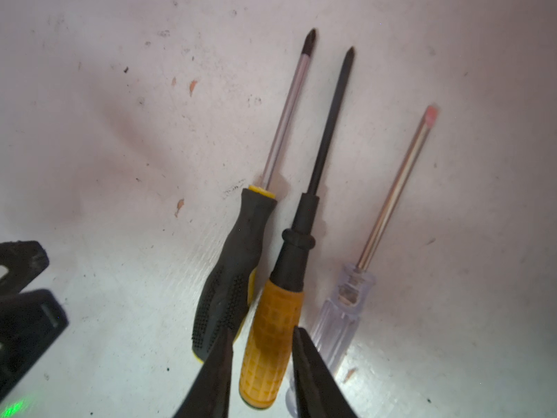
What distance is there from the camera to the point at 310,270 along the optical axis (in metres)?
0.12

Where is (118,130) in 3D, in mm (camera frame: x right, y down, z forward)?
(-100, -46, 138)

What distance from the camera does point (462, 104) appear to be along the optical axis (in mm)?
106

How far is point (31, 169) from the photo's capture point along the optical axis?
6.04 inches

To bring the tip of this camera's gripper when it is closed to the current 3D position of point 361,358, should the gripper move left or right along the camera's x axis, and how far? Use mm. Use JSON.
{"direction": "right", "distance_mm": 49}

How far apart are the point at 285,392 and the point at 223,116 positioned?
14.3cm

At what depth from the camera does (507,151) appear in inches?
4.11

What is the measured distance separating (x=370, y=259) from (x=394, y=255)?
1.1 centimetres

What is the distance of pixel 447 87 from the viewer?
107 millimetres

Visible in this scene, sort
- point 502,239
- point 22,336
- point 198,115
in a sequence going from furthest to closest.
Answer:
point 198,115 > point 502,239 > point 22,336

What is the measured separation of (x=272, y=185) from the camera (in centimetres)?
12.2

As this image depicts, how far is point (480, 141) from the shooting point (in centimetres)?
10.6

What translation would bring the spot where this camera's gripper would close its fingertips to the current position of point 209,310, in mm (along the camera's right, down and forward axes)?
(-23, -6, 12)

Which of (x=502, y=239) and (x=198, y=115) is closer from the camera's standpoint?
(x=502, y=239)

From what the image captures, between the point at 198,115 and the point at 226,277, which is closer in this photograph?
the point at 226,277

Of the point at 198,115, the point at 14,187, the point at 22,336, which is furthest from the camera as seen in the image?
the point at 14,187

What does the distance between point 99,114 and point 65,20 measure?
0.212ft

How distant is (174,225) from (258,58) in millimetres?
98

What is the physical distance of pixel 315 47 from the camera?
11.5 cm

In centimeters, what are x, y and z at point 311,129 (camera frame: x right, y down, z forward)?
(1.5, -3.7, 11.8)

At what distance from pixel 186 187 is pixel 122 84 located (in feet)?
0.24

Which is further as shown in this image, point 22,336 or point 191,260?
point 191,260

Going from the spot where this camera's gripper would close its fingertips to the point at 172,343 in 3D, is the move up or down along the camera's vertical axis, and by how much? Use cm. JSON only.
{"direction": "down", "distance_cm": 2.7}

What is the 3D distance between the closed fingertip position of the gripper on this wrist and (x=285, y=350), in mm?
21

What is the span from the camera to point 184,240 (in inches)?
5.25

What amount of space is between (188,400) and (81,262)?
14.2cm

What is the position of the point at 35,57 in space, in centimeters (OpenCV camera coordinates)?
(-16.8, -9.9, 14.7)
